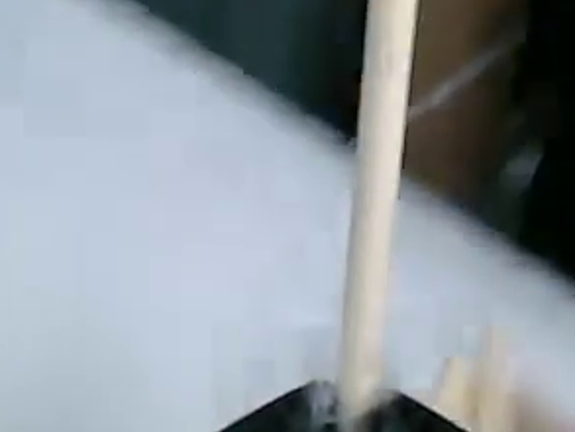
[request] How far away from the viewer does the single wooden chopstick at (385, 89) sit in centimetres? No need to be exact. Answer in a sentence.
[reply] The distance between the camera and the single wooden chopstick at (385, 89) comes out to 13 cm.
[request] How far away from the viewer does the surface at (169, 99) sit in centimetres? No need to be exact. Answer in a sentence.
[reply] The distance between the camera and the surface at (169, 99) comes out to 54 cm.
[request] How far away from the viewer does the surface at (487, 299) sit in centimetres? No need to be exact. Answer in a sentence.
[reply] The distance between the camera and the surface at (487, 299) comes out to 47 cm.
[request] How far away from the viewer does the surface at (73, 16) sit in centimetres? No need to be exact. Answer in a sentence.
[reply] The distance between the camera and the surface at (73, 16) comes out to 59 cm.
[request] How far away from the viewer does the surface at (10, 350) sit in centimetres? No need to be exact. Answer in a sentence.
[reply] The distance between the camera and the surface at (10, 350) comes out to 41 cm.
